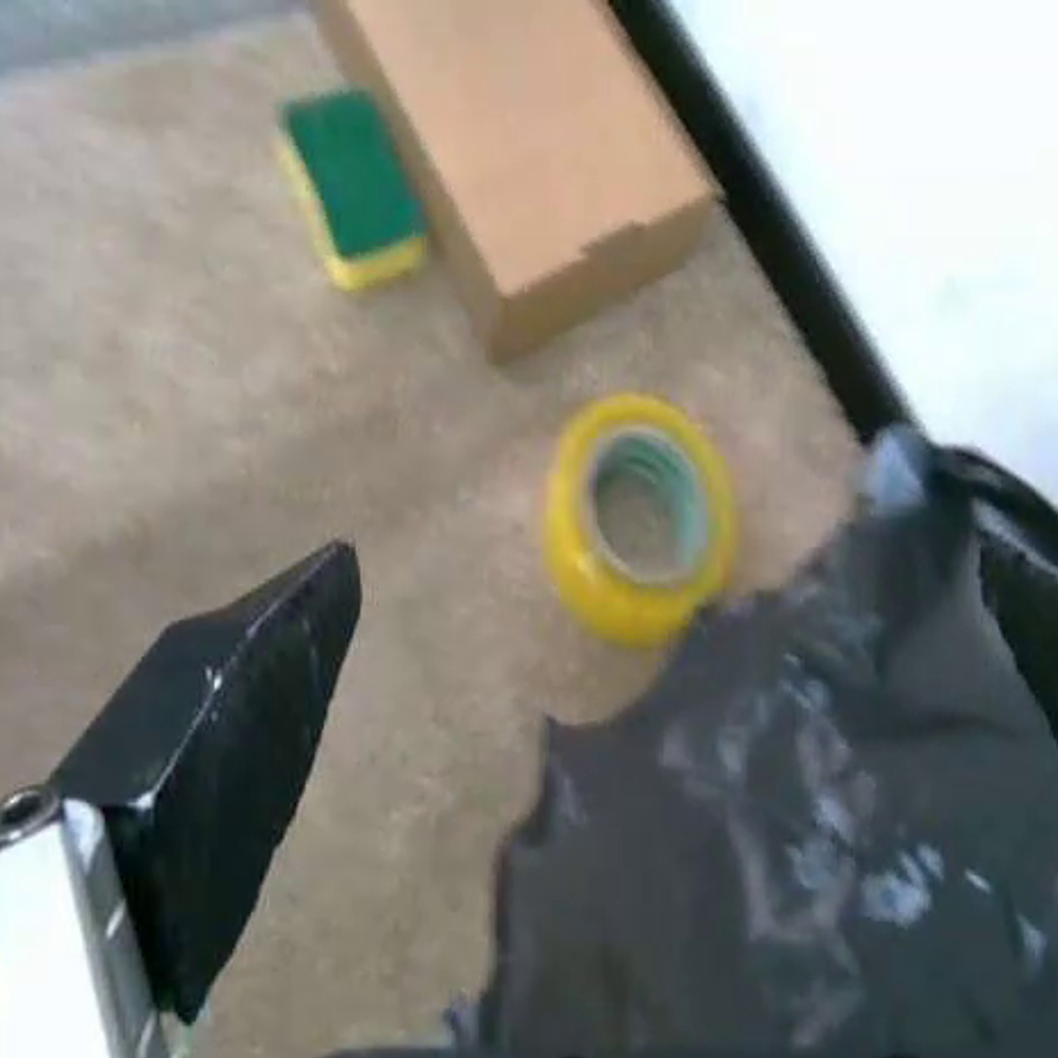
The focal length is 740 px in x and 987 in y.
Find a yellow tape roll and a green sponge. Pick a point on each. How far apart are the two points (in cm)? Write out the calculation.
Yellow tape roll: pixel (635, 609), depth ≈ 48.0 cm
Green sponge: pixel (340, 160), depth ≈ 52.4 cm
Difference in the image plane ≈ 31.5 cm
Depth difference = 52.4 − 48.0 = 4.4 cm
Total distance = √(difference in the image plane² + depth difference²) = √(31.5² + 4.4²) = 31.8 cm
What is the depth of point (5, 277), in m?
0.459
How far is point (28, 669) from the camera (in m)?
0.382
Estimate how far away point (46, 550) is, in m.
0.406
